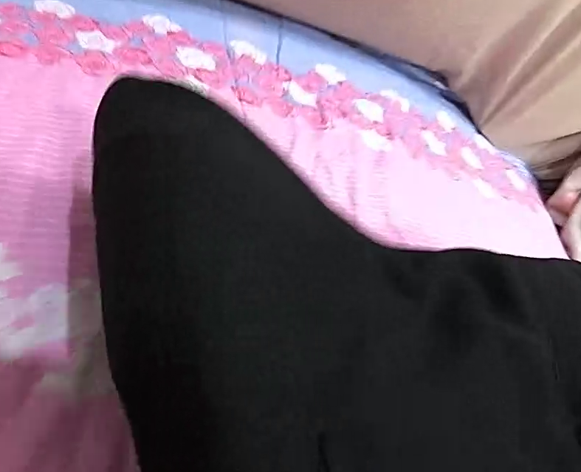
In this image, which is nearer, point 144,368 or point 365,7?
point 144,368

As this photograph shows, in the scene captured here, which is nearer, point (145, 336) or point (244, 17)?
point (145, 336)

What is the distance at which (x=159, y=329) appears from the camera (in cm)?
11.8

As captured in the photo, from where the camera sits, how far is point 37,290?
6.88 inches

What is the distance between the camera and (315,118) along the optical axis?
398 mm

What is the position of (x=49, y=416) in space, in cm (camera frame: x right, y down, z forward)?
(-9.2, 6.5, 14.5)

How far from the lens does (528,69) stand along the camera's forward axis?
0.545m

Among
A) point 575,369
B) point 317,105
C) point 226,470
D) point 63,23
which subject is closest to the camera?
point 226,470

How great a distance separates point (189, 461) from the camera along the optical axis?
0.092 meters

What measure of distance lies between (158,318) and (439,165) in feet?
1.398

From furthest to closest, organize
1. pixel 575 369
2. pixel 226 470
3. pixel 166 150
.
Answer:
1. pixel 575 369
2. pixel 166 150
3. pixel 226 470

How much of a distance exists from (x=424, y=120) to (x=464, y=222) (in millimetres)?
168

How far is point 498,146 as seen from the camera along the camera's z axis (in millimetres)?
658

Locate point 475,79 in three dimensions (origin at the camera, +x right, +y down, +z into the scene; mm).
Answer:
(265, -234, 592)

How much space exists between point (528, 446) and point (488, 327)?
0.211 ft

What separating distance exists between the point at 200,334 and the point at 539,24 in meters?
0.593

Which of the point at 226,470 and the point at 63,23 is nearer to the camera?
the point at 226,470

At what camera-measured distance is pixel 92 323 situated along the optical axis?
178mm

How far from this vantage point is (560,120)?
60.0 cm

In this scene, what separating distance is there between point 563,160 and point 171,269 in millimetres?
763

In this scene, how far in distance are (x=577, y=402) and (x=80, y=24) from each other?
0.442 m

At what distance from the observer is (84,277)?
0.190 metres

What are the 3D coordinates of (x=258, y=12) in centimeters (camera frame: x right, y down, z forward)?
(-3.2, -26.7, 49.2)
